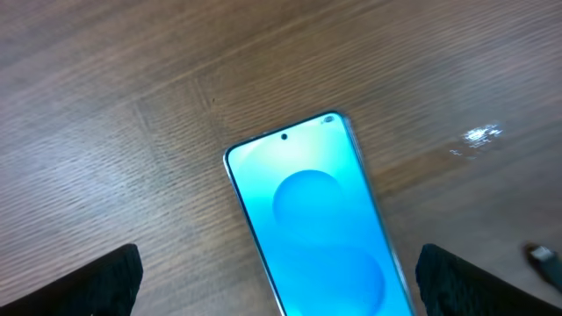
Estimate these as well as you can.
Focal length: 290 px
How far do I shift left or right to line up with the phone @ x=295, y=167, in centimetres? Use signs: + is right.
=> 0.8
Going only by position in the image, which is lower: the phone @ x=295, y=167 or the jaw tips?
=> The jaw tips.
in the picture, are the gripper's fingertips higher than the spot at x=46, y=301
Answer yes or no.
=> Yes.
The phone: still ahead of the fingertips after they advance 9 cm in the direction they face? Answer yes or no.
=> No.
